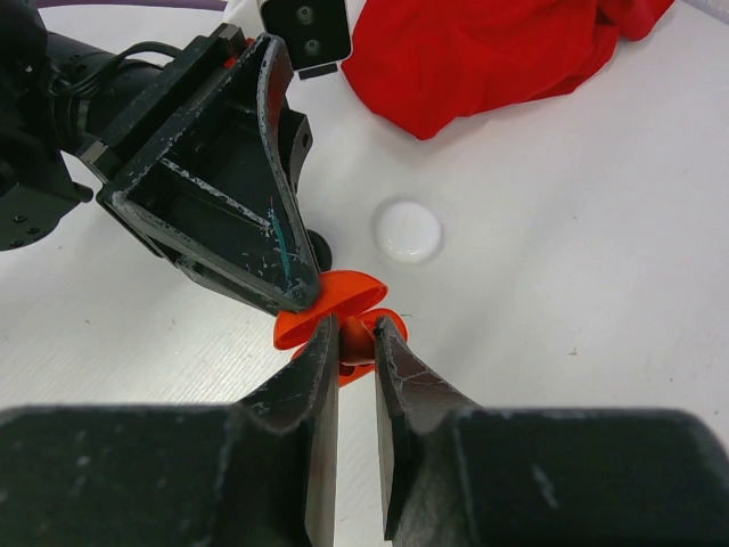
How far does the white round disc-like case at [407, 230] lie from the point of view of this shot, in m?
0.34 m

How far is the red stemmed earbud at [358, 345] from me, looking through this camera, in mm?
142 mm

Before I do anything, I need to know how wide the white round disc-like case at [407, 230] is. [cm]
5 cm

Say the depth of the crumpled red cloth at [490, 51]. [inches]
13 in

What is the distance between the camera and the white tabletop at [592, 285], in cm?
34 cm

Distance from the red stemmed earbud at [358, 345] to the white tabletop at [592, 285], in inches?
10 in

